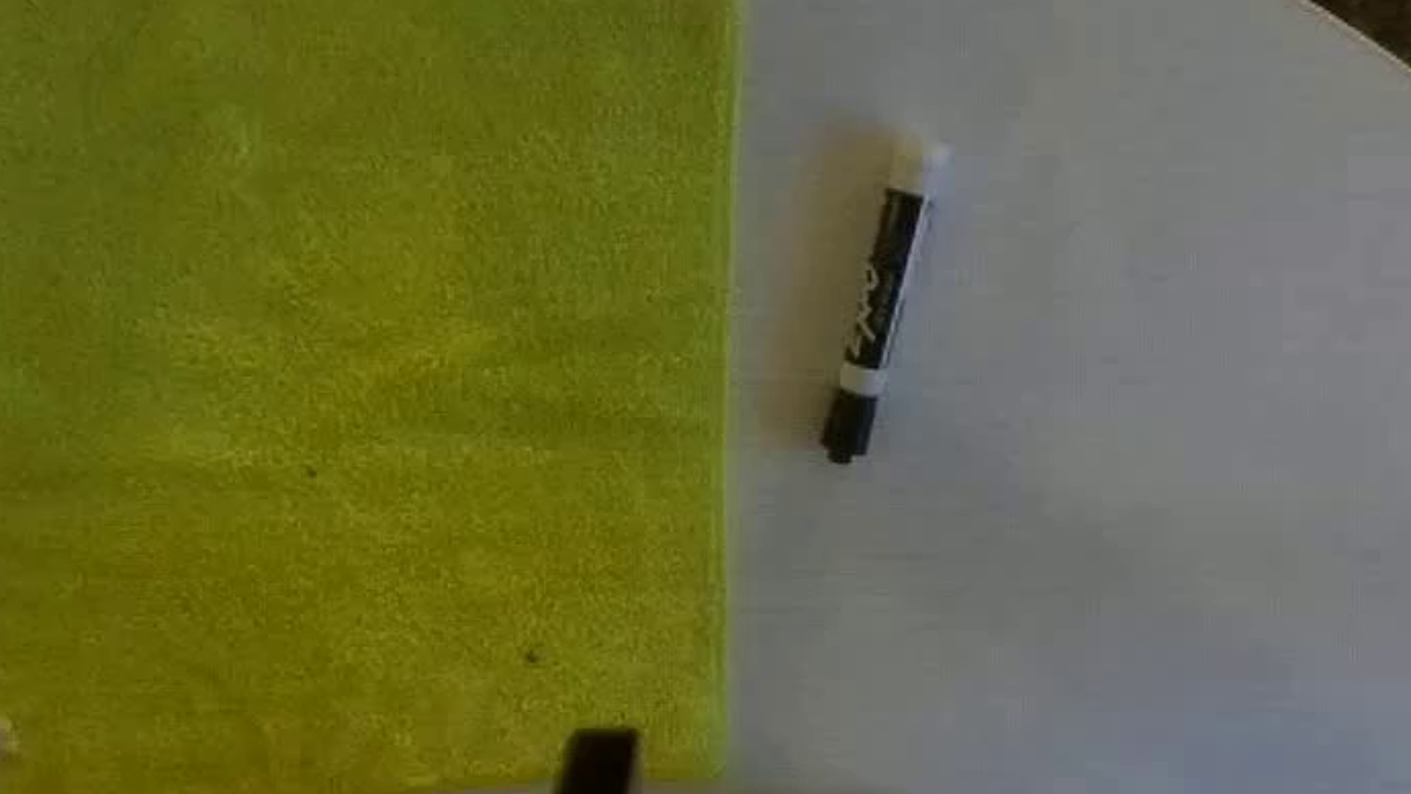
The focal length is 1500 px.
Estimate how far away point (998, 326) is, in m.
0.56
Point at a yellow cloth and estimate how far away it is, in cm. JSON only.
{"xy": [254, 101], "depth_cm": 51.0}
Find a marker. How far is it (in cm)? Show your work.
Position in the image: (917, 158)
Edge pixels: (837, 460), (925, 141)
Apparent size = sqrt((925 - 837)**2 + (460 - 141)**2) = 331 px
Actual size ~ 12.0 cm
Distance from the camera = focal length * actual size / apparent size = 1500 * 12.0 / 331 = 54.4 cm
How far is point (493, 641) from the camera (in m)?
0.59
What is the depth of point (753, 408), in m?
0.57
